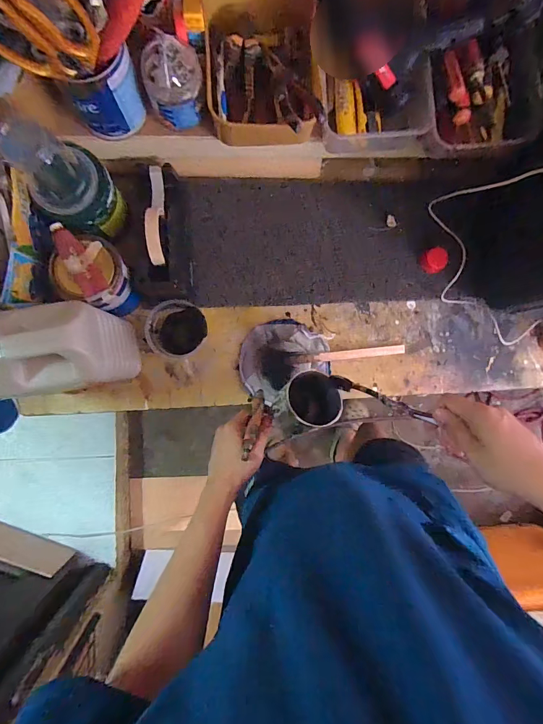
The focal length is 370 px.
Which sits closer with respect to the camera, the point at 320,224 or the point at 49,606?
the point at 320,224

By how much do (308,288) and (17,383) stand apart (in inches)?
18.65

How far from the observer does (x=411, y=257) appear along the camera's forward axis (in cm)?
68.6

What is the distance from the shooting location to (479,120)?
1.771 ft

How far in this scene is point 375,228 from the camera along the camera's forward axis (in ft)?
2.214

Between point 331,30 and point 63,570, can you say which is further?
point 63,570

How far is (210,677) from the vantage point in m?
0.284

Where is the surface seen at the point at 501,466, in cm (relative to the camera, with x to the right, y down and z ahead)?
(21.4, 9.7, 34.4)

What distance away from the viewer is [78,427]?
130.8cm

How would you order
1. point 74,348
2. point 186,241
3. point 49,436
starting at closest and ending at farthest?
point 74,348 < point 186,241 < point 49,436

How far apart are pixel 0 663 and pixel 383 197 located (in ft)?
4.425

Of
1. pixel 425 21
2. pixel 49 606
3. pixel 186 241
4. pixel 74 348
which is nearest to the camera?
pixel 74 348

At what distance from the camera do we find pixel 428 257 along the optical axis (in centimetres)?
67.9

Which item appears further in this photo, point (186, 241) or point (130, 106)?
point (186, 241)

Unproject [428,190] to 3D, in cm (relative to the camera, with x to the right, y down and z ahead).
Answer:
(27.3, -29.7, 64.3)

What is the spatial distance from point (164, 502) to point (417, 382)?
3.461 ft

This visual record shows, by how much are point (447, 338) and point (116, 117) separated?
2.109 ft

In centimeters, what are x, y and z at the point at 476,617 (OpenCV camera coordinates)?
(15.2, 19.0, 27.5)

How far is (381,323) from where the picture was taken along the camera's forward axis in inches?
27.44

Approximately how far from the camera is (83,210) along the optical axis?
21.23 inches

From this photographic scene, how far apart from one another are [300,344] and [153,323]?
254 mm

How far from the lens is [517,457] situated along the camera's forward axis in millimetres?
342

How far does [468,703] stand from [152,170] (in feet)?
2.230
